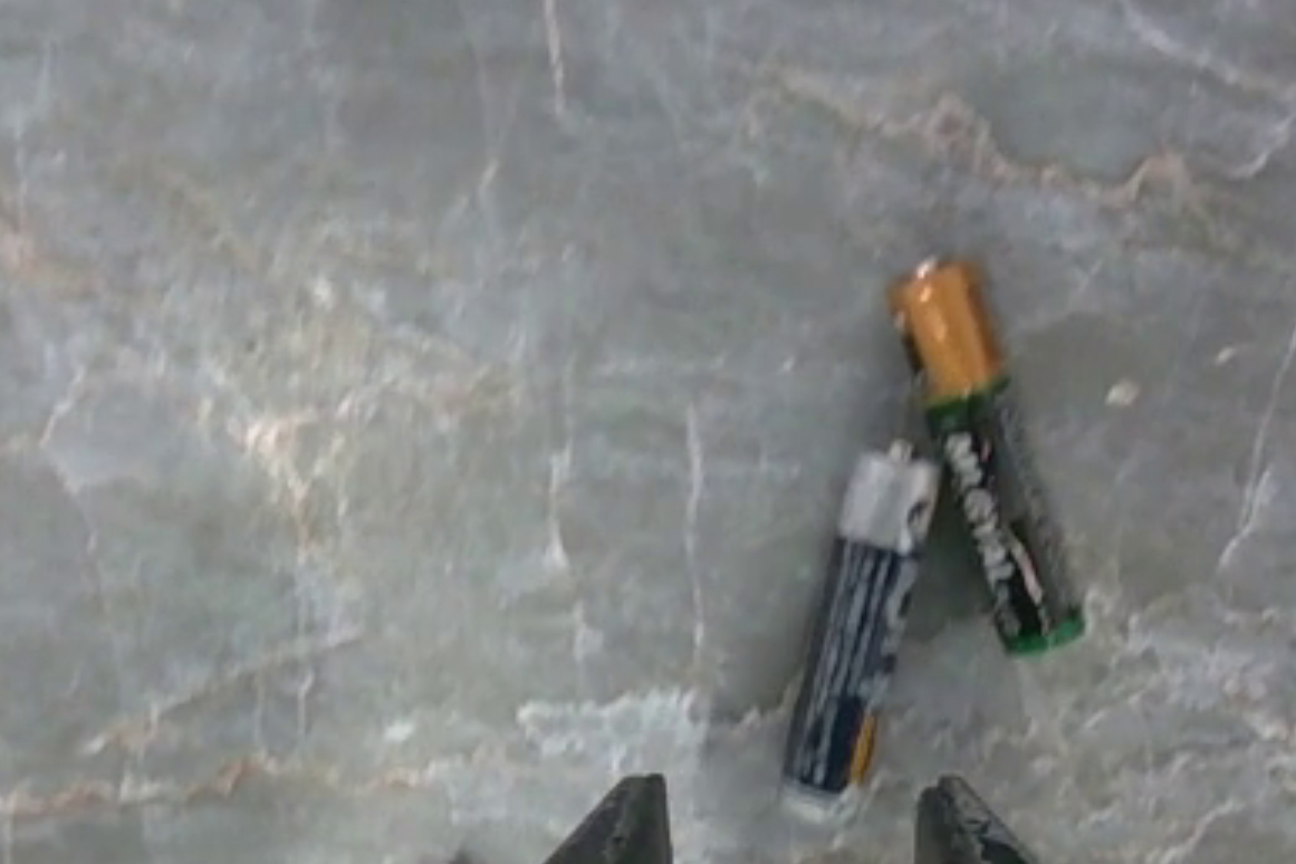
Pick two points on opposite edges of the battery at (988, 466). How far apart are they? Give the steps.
Real span ≈ 4.3 cm
Opposite edges: (924, 265), (1047, 648)
Span in the image = √((1047 − 924)² + (648 − 265)²) = 402 px
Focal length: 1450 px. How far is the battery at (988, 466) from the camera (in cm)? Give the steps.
Depth = focal length × real span ÷ span in the image = 1450 × 4.3 ÷ 402 = 15.5 cm
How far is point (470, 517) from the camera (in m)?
0.162
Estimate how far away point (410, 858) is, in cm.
17.1
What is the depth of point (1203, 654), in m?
0.167
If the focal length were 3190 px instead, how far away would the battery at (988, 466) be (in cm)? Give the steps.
Depth = focal length × real span ÷ span in the image = 3190 × 4.3 ÷ 402 = 34.1 cm
